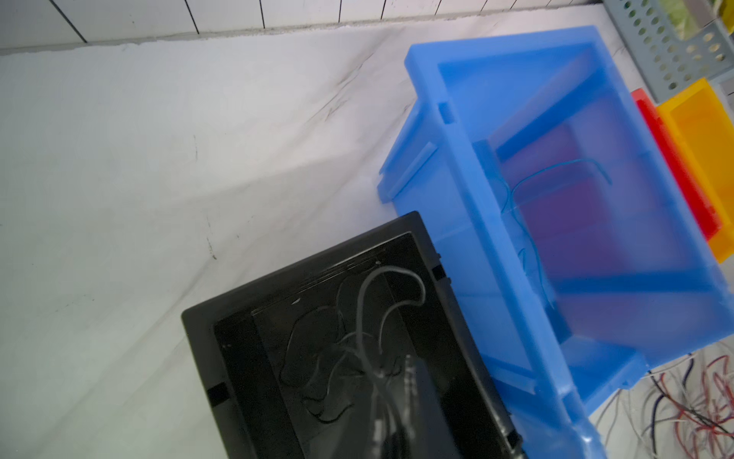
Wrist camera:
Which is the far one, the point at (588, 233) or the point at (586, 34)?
the point at (588, 233)
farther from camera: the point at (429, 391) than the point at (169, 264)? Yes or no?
no
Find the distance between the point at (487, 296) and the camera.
5.3 inches
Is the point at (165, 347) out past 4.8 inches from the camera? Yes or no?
yes
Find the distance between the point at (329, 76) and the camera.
9.1 inches
